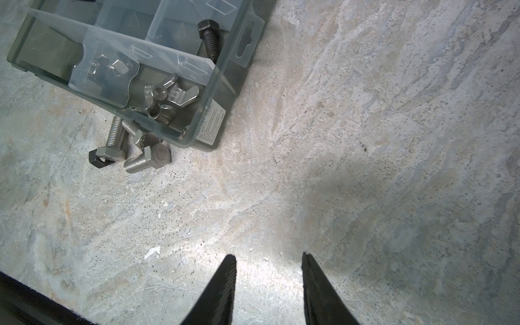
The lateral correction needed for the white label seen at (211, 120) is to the left.
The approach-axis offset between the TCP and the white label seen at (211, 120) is 4 in.
